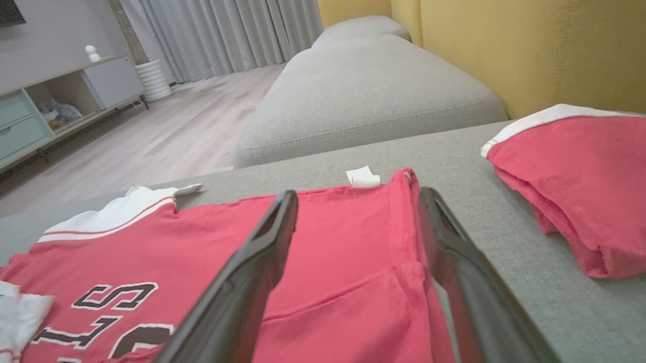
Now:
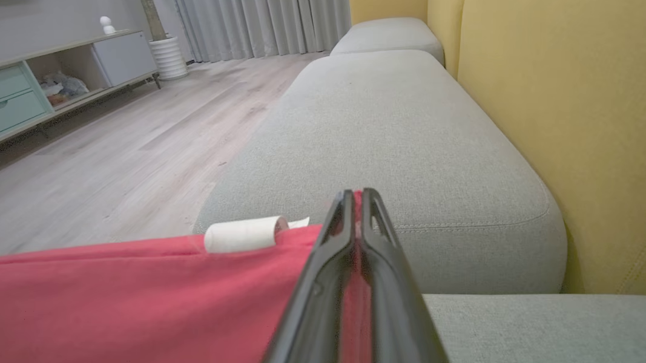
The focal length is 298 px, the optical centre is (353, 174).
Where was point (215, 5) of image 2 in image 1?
[191, 27]
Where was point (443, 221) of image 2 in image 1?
[418, 111]
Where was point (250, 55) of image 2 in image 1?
[230, 70]
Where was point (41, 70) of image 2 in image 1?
[35, 99]
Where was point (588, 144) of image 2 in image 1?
[509, 47]
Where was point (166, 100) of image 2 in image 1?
[157, 117]
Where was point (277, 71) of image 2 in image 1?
[259, 79]
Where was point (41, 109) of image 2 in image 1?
[42, 133]
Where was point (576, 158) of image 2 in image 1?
[504, 61]
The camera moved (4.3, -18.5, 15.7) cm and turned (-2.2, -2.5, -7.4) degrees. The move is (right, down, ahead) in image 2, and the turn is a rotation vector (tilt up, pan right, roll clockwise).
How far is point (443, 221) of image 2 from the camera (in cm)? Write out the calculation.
In image 1: (418, 111)
Lens distortion: small
With the camera's turn undone = (418, 111) rotated by (2.2, 2.5, 7.4) degrees = (441, 108)
Shift in y = 108 - 221 = -113 px
Pixels from centre = 108 - 174 = -66 px
Depth = (focal length * move down - pixels from centre * move ahead) / shift = (298 * (-18.5) - (-66) * 15.7) / (-113) = (-5513 - (-1036.2)) / (-113) = -4476.8 / (-113) = 39.6 cm
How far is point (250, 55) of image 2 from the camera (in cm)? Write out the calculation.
In image 1: (230, 70)
Lens distortion: small
With the camera's turn undone = (230, 70) rotated by (2.2, 2.5, 7.4) degrees = (258, 45)
Shift in y = 45 - 55 = -10 px
Pixels from centre = 45 - 174 = -129 px
Depth = (focal length * move down - pixels from centre * move ahead) / shift = (298 * (-18.5) - (-129) * 15.7) / (-10) = (-5513 - (-2025.3)) / (-10) = -3487.7 / (-10) = 348.8 cm
